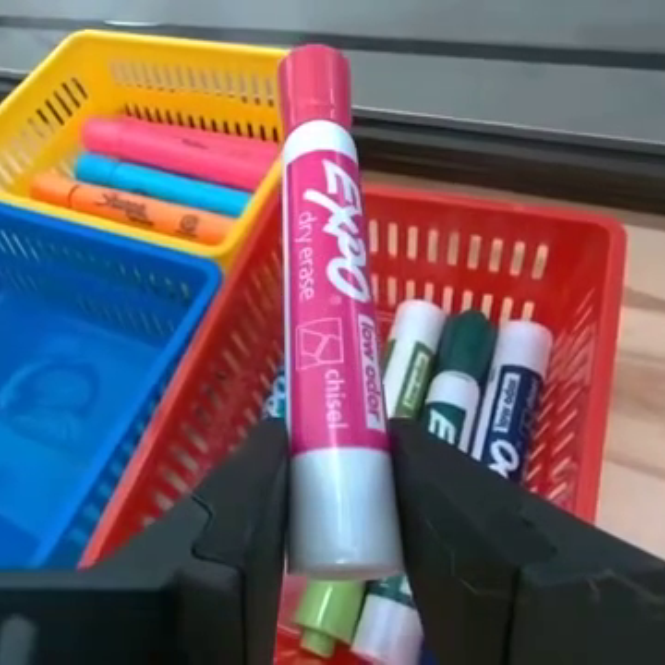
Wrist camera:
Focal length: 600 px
- To shove the yellow basket seen at <148, 111> toward the middle of the image, which side of it do you press on, left or right? Format: JSON
- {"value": "left"}
- Turning the picture 90 degrees clockwise into portrait, which half would hold the red basket seen at <555, 316>, the top or bottom? Format: JSON
- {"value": "bottom"}
